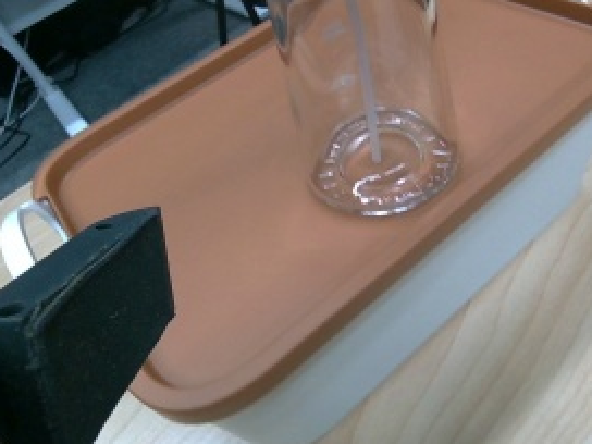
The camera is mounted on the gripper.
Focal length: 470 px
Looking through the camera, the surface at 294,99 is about 18 cm away.
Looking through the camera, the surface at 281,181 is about 21 cm away.
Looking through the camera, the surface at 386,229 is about 18 cm away.
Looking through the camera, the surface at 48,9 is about 174 cm away.
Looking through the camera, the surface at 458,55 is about 23 cm away.
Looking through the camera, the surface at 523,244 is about 24 cm away.
